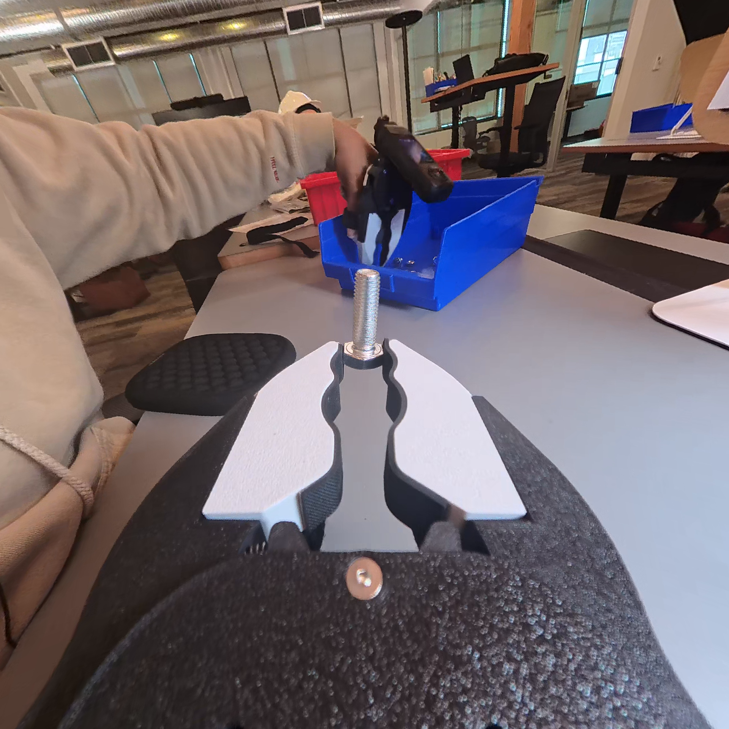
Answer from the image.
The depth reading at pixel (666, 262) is 40.0 cm.
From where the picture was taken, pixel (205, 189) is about 38.8 cm away.
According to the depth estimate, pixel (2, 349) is 22.0 cm from the camera.
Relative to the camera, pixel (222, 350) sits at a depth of 35.9 cm.
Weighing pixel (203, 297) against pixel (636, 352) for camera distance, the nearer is pixel (636, 352).
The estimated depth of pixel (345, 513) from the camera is 20.0 cm.
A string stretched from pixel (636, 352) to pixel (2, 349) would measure 50.9 cm.
